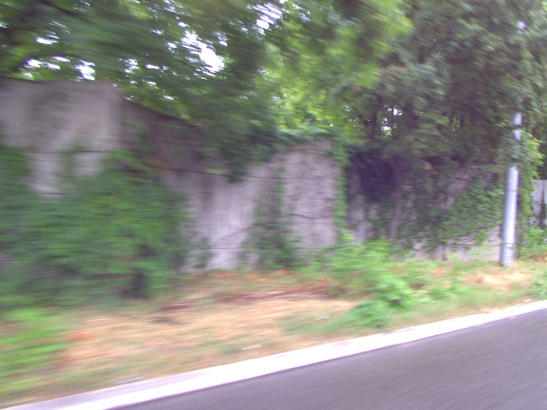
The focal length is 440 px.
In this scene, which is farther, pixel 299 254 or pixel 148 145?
pixel 299 254

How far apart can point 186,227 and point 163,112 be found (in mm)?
2280

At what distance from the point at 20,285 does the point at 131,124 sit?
9.37 feet

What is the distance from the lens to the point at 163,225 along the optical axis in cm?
722

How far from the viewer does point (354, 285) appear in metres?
7.34

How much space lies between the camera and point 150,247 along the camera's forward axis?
22.9 ft

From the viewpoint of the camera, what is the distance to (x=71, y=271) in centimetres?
659

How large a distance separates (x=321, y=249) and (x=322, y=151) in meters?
2.08

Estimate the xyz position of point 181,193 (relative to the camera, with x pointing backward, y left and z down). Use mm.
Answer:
(-8051, 1612, -195)

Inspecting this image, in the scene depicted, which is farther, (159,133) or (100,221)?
(159,133)

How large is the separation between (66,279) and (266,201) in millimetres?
4463

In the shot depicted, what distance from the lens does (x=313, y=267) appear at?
933 centimetres

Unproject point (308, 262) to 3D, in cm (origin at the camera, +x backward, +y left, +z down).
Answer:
(-956, -77, 122)

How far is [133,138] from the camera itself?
24.7 ft

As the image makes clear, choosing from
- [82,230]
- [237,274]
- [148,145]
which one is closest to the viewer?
[82,230]

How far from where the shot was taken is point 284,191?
32.2 ft

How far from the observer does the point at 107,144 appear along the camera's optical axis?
652 centimetres

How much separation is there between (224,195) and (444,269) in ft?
17.7

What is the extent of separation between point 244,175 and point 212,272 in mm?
2062

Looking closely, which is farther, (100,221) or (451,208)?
(451,208)

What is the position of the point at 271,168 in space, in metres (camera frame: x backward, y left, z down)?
(-9.83, 0.02, -0.77)

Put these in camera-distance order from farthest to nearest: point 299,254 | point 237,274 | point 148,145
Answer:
point 299,254 > point 237,274 > point 148,145

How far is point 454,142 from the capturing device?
11.2 metres
